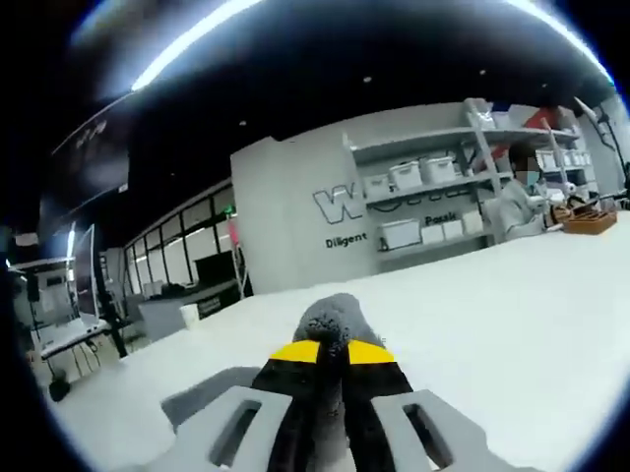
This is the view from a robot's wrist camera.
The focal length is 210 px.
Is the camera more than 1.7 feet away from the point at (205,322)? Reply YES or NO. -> YES
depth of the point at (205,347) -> 1.4 feet
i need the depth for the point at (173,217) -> 12.1 feet
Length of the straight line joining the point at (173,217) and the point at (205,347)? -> 14.9 feet
